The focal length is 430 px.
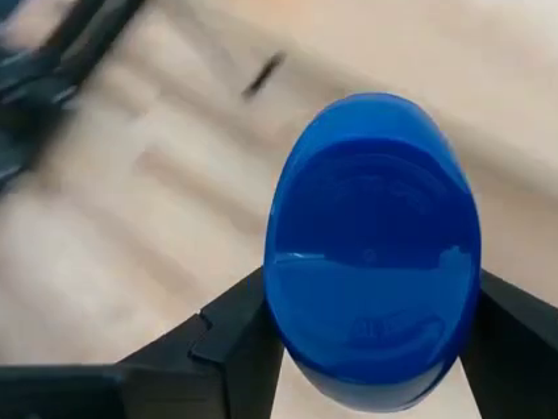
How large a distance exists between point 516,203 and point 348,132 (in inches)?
11.91

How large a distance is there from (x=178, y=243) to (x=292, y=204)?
367 mm

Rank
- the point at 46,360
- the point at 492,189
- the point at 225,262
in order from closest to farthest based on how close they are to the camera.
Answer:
1. the point at 492,189
2. the point at 225,262
3. the point at 46,360

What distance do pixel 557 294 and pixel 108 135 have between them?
468mm

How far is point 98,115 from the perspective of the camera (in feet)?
1.681

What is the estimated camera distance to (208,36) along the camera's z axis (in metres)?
0.482

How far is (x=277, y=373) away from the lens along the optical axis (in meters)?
0.094

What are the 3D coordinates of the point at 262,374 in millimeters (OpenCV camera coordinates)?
(-3, 30, 80)

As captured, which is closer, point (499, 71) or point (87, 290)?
point (499, 71)

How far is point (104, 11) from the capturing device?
1.739ft

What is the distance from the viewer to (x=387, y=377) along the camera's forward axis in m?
0.075

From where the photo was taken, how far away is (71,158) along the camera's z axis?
0.509 m

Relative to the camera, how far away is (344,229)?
7.7 cm

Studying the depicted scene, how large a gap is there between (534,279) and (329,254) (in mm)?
298

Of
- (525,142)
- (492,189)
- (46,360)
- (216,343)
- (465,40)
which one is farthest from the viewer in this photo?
(46,360)

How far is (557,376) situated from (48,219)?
0.529 m

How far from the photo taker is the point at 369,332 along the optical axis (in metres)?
0.075

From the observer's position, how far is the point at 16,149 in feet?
1.692

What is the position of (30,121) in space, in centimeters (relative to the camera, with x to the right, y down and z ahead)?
(-27.6, -9.9, 51.2)

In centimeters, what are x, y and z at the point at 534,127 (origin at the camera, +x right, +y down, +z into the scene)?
(12.6, -4.1, 19.5)

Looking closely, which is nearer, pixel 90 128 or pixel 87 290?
pixel 87 290

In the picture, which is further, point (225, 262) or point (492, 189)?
point (225, 262)

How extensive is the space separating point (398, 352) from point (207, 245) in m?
0.354
